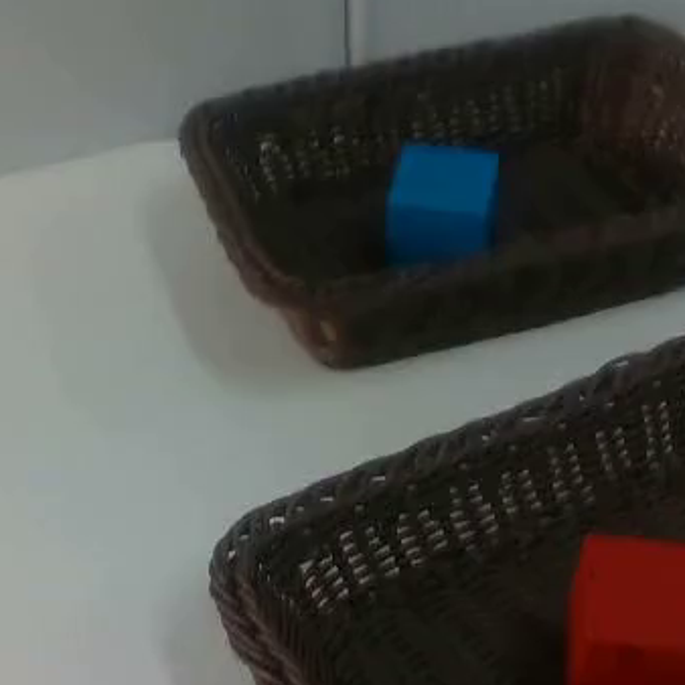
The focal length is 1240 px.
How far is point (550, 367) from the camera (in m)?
0.616
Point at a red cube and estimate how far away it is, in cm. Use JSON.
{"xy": [651, 631], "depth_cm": 42.7}
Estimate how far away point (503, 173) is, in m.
0.712
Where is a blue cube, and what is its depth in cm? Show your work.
Pixel: (442, 201)
Edge pixels: (386, 205), (497, 205)
Size in the image = 497 - 386 = 111 px
True size: about 5.4 cm
Distance = focal length * true size / size in the image = 1240 * 5.4 / 111 = 60.3 cm
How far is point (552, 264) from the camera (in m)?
0.581
